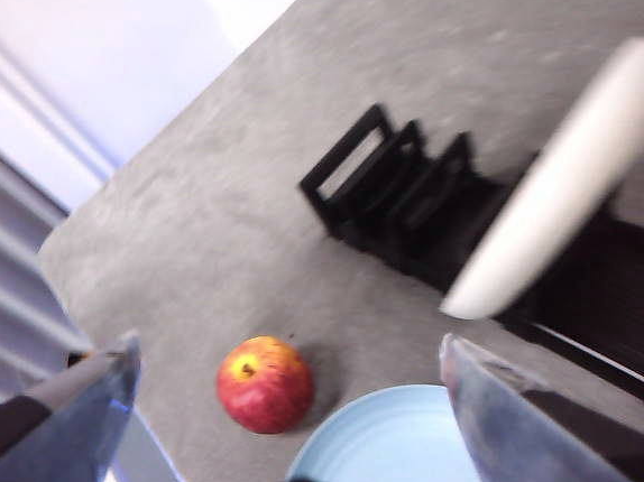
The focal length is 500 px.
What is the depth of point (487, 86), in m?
0.542
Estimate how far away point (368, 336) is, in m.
0.429
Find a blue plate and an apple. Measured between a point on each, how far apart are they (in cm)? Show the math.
Blue plate: at (397, 461), depth ≈ 35.9 cm
Apple: at (265, 383), depth ≈ 37.6 cm
Offset in the image plane ≈ 10.7 cm
Depth offset = 37.6 − 35.9 = 1.7 cm
Distance = √(offset in the image plane² + depth offset²) = √(10.7² + 1.7²) = 10.8 cm
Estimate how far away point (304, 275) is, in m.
0.502
